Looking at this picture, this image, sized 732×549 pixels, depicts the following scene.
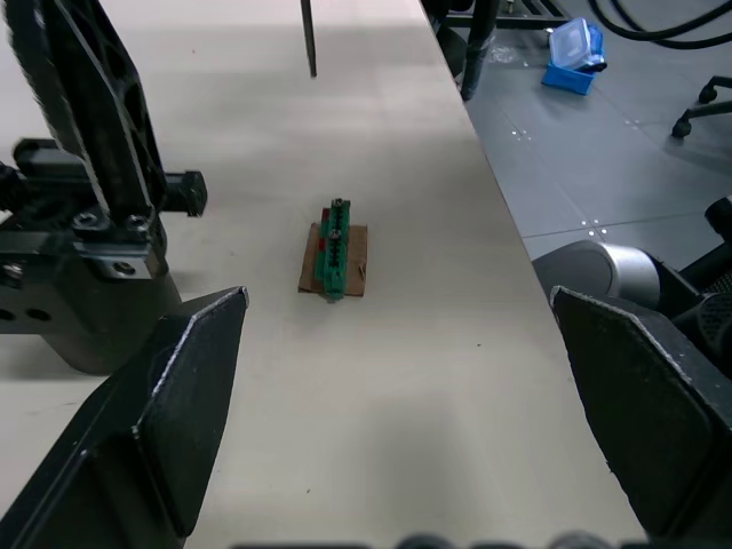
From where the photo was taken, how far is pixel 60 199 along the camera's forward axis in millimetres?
133

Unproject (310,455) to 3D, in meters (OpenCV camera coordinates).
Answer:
(-0.019, 0.060, 0.146)

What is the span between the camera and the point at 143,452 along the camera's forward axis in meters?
0.058

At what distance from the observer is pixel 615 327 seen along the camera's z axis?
7.8 centimetres

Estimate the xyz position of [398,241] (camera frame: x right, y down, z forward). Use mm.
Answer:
(14, -14, 209)

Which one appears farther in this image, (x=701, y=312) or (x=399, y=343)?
(x=701, y=312)

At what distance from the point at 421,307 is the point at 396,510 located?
0.078 meters

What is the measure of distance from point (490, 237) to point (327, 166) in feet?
0.308

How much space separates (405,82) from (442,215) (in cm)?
13.1

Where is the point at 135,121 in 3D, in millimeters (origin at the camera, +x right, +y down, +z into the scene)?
(-59, -38, 113)

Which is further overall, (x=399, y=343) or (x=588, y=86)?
(x=588, y=86)

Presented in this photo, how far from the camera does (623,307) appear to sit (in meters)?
0.080

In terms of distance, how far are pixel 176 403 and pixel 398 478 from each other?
0.321 ft

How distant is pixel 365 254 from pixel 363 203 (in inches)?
1.43

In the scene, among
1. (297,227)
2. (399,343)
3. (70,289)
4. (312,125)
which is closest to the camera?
(70,289)

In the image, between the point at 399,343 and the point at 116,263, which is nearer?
the point at 116,263

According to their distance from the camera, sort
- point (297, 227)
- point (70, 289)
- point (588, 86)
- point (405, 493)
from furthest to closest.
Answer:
point (588, 86), point (297, 227), point (405, 493), point (70, 289)

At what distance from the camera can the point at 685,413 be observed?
0.062m

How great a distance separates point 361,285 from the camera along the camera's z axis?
19.0 cm

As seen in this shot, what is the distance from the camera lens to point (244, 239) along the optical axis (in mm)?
207

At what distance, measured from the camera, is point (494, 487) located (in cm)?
14.2

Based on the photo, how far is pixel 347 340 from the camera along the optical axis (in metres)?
0.175

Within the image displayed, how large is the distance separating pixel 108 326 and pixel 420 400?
0.104 m
